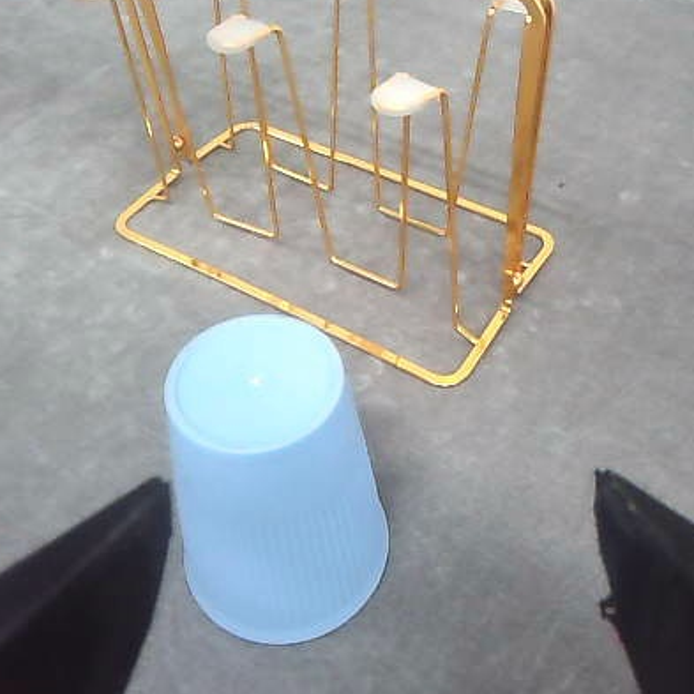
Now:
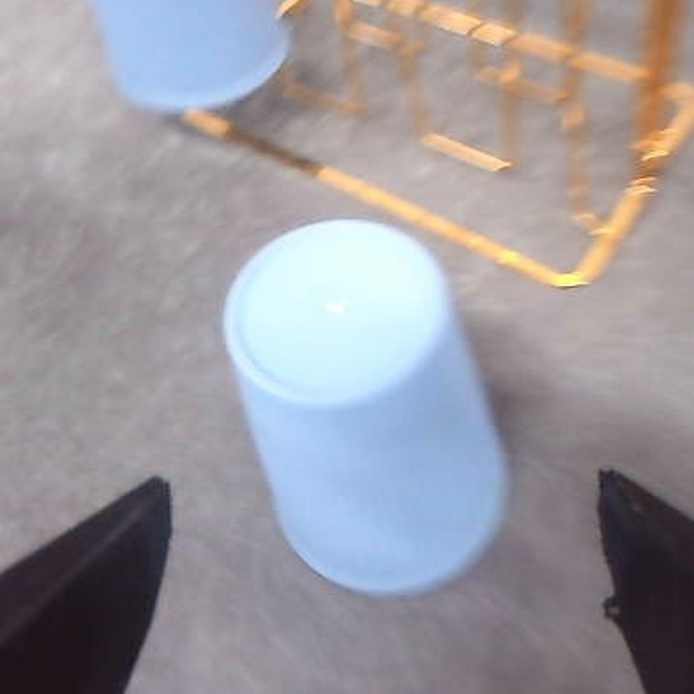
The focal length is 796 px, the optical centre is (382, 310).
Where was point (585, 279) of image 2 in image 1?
[459, 380]
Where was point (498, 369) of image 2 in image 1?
[386, 453]
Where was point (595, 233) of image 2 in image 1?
[469, 343]
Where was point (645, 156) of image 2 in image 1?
[508, 283]
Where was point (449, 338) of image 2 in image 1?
[351, 412]
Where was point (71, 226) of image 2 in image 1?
[5, 324]
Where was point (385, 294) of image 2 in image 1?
[295, 371]
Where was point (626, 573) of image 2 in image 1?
on the gripper
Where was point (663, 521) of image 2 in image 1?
on the gripper
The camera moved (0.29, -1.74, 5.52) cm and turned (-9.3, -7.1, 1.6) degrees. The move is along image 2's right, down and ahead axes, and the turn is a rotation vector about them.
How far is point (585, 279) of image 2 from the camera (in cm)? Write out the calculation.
In image 1: (459, 380)
Lens distortion: small
With the camera's turn undone = (459, 380) rotated by (9.3, 7.1, -1.6) degrees = (561, 247)
Parallax in y = 247 - 279 = -32 px
Pixels from centre = 247 - 310 = -63 px
Depth = (focal length · move down - pixels from centre · move ahead) / parallax = (796 · (-1.74) - (-63) · 5.52) / (-32) = (-1385.04 - (-347.76)) / (-32) = -1037.28 / (-32) = 32.4 cm
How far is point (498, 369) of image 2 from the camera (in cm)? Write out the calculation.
In image 1: (386, 453)
Lens distortion: small
With the camera's turn undone = (386, 453) rotated by (9.3, 7.1, -1.6) degrees = (487, 321)
Parallax in y = 321 - 369 = -48 px
Pixels from centre = 321 - 310 = 11 px
Depth = (focal length · move down - pixels from centre · move ahead) / parallax = (796 · (-1.74) - 11 · 5.52) / (-48) = (-1385.04 - 60.72) / (-48) = -1445.76 / (-48) = 30.1 cm
